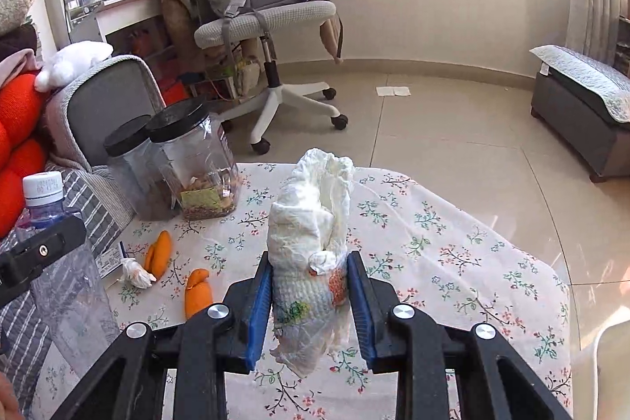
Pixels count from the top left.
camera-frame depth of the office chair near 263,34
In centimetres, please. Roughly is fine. 73
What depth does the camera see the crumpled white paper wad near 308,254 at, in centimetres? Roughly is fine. 10
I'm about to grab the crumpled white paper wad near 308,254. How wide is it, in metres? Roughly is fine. 0.03
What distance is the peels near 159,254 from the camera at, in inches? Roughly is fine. 13
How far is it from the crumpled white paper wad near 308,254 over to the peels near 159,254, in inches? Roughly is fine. 13
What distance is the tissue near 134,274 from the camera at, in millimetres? 299
